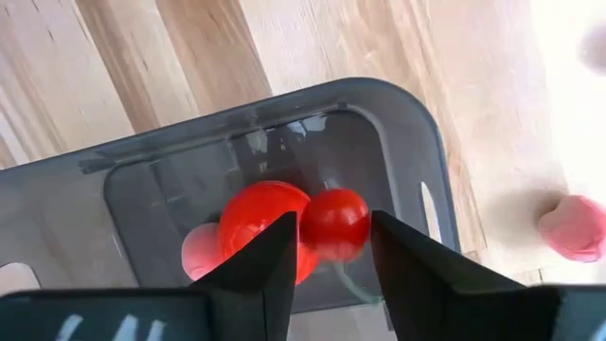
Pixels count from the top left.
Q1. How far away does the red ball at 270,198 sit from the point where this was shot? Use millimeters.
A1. 143 mm

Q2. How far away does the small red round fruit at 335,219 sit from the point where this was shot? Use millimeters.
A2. 97 mm

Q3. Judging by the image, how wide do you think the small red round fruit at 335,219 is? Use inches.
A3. 0.9 in

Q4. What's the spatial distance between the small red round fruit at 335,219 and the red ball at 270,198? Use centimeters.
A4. 5.3 cm

